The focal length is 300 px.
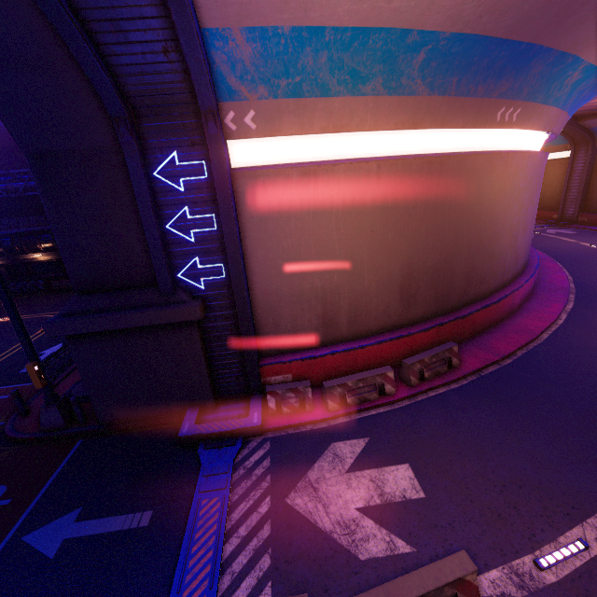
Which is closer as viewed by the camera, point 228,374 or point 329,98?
point 329,98

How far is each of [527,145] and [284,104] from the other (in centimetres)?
1313

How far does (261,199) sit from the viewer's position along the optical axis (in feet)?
30.1

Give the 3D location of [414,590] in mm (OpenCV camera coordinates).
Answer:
(1878, 4730, 4828)

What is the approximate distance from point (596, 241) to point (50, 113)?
3993 centimetres

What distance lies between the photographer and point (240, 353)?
397 inches

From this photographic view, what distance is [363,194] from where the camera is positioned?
984cm

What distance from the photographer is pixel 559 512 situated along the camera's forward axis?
21.3 feet

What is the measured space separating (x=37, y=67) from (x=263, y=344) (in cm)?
909

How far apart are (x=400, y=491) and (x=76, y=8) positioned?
12.0m

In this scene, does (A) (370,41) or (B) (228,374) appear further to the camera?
(B) (228,374)

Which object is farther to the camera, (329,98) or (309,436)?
(309,436)

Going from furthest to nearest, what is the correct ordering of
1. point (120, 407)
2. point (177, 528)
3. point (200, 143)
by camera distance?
point (120, 407) > point (200, 143) > point (177, 528)

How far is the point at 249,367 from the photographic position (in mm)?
10062

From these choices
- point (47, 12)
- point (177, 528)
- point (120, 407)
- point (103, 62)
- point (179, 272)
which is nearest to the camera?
point (47, 12)

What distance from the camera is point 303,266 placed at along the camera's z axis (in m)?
10.1

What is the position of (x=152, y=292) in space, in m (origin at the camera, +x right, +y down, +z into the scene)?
(-4.41, -0.18, 9.02)

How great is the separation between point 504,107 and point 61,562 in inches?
705

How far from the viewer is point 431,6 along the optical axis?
263 inches

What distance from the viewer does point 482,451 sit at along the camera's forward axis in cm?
807

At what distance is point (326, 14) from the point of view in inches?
252

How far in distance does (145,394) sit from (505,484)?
10.5m

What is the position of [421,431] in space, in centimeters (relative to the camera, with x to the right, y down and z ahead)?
(365, 395, 888)
